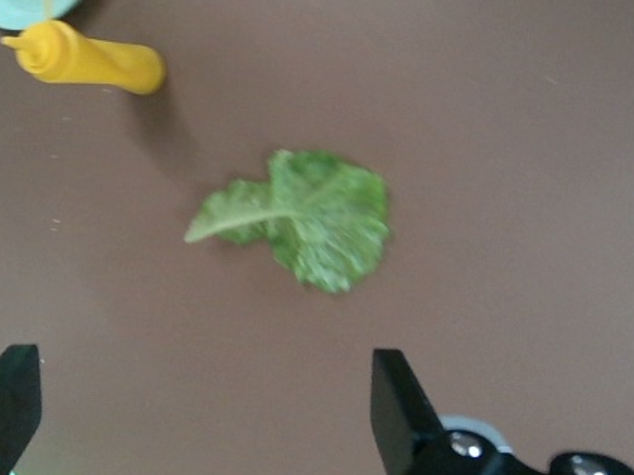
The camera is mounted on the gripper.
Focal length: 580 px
lettuce leaf pixel ... 305,217
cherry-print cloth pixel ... cherry-print cloth not visible
